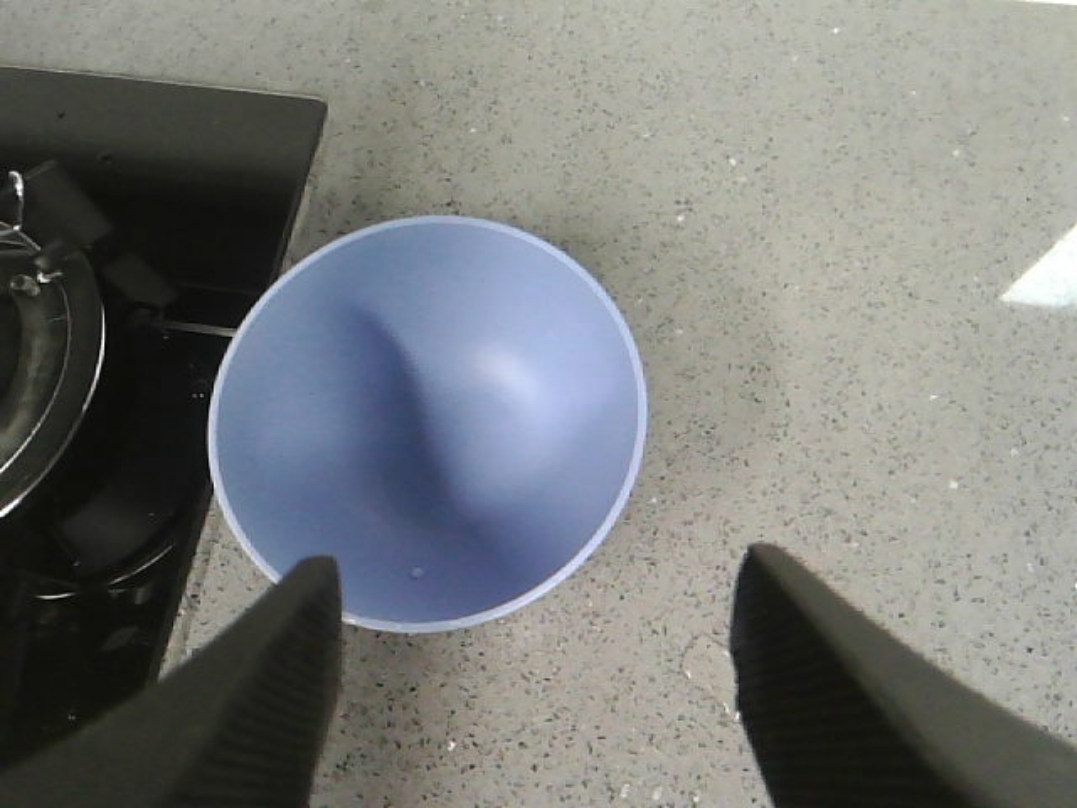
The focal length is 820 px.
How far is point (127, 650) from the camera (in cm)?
32.7
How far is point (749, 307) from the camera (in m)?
0.374
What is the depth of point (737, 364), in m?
0.364
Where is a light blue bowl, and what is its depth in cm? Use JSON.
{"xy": [428, 416], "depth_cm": 34.9}
